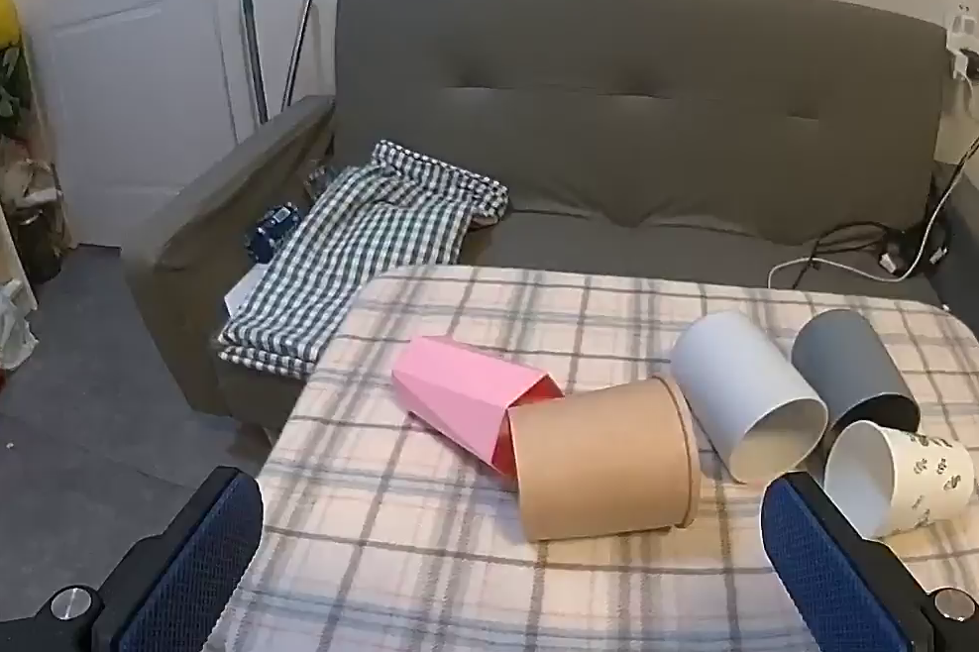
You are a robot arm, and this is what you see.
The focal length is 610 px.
To pan the camera from the brown paper cup near 607,461 toward the white cup near 888,479, which way should it not turn, left or right?
=> Left
Suppose the right side of the image were blacked out. Would the white cup near 888,479 be hidden?
=> Yes
